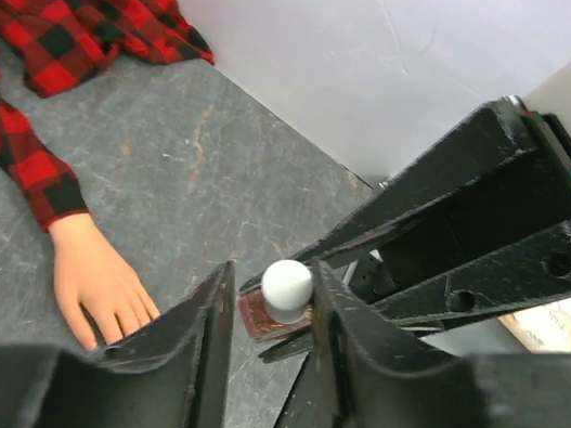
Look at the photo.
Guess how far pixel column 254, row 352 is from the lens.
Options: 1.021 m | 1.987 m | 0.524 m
0.524 m

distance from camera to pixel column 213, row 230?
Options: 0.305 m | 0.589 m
0.589 m

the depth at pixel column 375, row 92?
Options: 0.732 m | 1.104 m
0.732 m

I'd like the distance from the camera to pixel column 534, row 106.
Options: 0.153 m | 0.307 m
0.153 m

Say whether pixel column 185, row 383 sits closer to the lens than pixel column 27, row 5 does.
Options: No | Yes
Yes

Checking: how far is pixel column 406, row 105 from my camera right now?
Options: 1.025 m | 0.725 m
0.725 m

